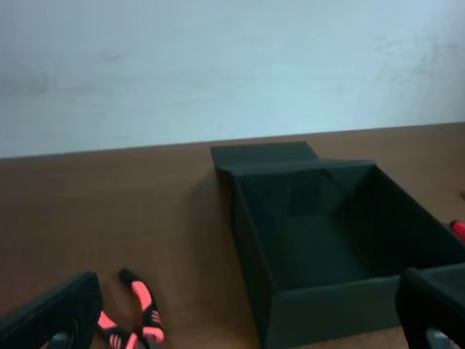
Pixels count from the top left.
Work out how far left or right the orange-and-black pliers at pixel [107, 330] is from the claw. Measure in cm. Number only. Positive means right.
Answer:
-12.5
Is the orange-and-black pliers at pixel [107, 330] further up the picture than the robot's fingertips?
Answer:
no
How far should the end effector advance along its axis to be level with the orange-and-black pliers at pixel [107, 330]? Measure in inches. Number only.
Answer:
4.5
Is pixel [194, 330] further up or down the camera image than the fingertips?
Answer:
down
